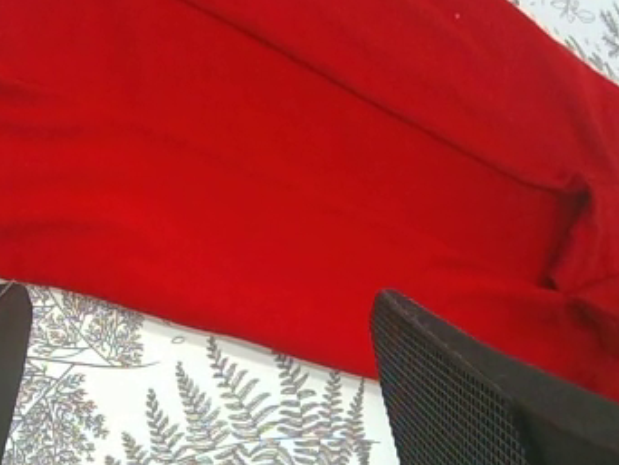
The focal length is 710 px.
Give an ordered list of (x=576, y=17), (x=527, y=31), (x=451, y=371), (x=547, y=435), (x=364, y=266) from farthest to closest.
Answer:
(x=576, y=17), (x=527, y=31), (x=364, y=266), (x=451, y=371), (x=547, y=435)

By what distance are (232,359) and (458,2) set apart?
25.2cm

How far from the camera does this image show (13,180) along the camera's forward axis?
10.33 inches

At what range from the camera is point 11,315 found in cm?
13.2

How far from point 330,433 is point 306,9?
0.214 metres

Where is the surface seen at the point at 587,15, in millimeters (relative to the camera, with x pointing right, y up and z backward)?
(193, 153, -526)

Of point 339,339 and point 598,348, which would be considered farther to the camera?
point 598,348

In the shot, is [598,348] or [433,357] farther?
[598,348]

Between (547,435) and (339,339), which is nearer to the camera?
(547,435)

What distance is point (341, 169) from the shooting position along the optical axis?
0.373 m

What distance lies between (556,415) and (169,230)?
238 mm

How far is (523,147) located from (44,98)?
0.996 ft

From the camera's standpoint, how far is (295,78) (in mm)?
358

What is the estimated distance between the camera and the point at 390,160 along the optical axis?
39.5 centimetres

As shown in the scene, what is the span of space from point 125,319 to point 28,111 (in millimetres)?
96

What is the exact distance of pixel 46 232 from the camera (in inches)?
10.54

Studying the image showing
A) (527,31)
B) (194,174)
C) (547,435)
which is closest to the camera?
(547,435)

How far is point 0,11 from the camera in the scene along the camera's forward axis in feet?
0.871

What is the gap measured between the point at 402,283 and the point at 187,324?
0.133 m

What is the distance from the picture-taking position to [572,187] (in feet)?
1.589

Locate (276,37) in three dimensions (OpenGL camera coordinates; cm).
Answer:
(-1.7, 9.6, -34.9)

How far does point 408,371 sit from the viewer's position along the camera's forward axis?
4.98 inches

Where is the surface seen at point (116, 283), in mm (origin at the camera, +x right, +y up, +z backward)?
(-80, -21, -286)
